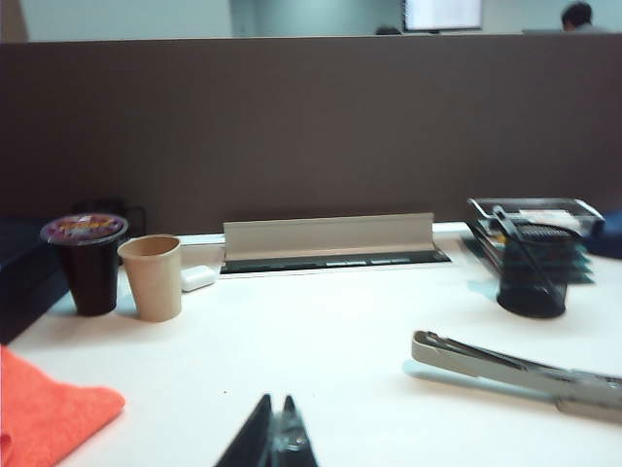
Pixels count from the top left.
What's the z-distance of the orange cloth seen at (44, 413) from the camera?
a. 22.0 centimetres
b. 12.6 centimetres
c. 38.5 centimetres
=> c. 38.5 centimetres
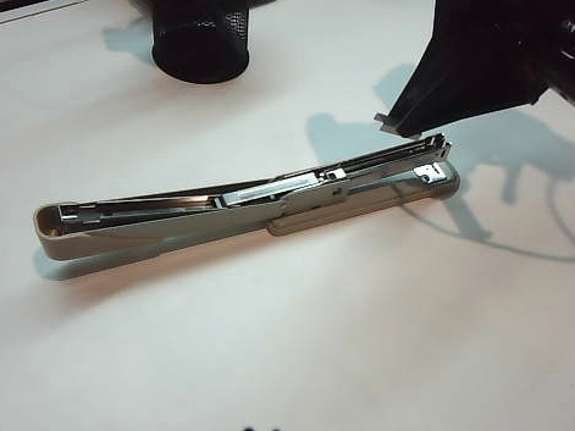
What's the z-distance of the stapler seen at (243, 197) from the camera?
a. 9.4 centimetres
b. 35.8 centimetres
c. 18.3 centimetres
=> b. 35.8 centimetres
